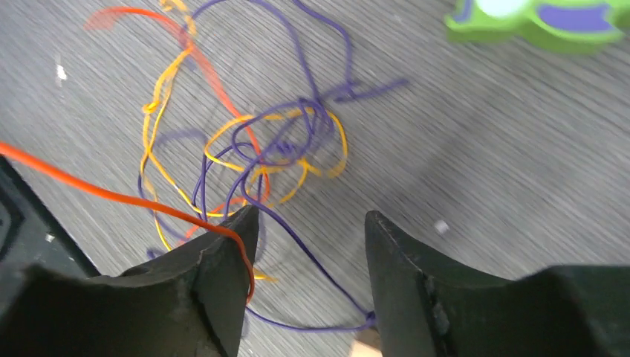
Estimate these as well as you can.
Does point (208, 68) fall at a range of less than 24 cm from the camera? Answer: yep
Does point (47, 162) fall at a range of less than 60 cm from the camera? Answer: yep
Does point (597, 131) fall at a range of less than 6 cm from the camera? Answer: nope
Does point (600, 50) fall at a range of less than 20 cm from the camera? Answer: yep
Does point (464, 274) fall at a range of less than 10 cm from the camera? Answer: yep
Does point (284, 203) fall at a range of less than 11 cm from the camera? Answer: nope
